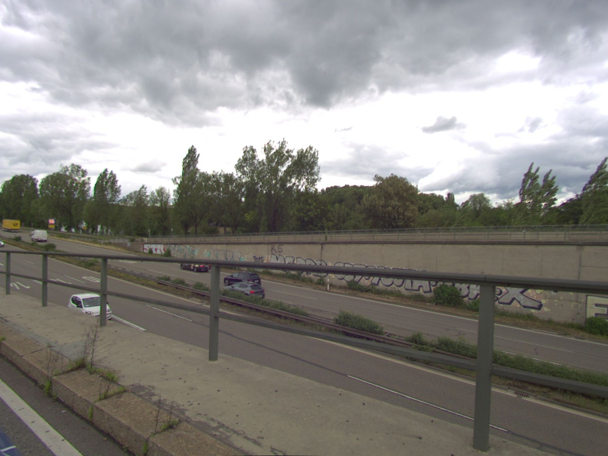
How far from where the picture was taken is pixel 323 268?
135 feet

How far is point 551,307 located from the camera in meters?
28.8

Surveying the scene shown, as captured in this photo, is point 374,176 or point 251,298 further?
point 374,176

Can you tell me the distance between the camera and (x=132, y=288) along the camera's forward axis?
34602 mm

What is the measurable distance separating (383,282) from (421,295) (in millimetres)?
3892

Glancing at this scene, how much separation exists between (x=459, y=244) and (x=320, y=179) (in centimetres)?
4059

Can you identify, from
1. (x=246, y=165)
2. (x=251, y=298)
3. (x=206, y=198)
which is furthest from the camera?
(x=246, y=165)

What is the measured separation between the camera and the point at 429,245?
3411 cm

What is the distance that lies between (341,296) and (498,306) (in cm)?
1284

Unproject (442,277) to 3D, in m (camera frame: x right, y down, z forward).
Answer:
(11.83, 4.16, 33.44)

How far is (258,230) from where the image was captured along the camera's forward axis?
245 feet

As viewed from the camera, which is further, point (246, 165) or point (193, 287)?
point (246, 165)

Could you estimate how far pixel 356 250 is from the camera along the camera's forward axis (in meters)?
38.6

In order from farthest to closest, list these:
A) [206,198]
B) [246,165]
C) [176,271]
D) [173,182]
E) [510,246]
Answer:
1. [173,182]
2. [246,165]
3. [206,198]
4. [176,271]
5. [510,246]

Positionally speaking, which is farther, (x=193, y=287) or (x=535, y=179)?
(x=535, y=179)

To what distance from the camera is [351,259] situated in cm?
3887

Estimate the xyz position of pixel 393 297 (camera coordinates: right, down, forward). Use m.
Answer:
(8.13, 6.17, 35.51)

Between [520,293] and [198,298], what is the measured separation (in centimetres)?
2514

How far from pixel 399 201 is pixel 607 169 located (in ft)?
63.3

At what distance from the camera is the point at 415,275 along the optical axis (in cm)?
3477

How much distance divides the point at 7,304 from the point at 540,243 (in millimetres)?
31956

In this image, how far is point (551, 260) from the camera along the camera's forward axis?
28.8 metres

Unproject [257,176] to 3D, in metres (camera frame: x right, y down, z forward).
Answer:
(-7.74, -8.41, 62.76)
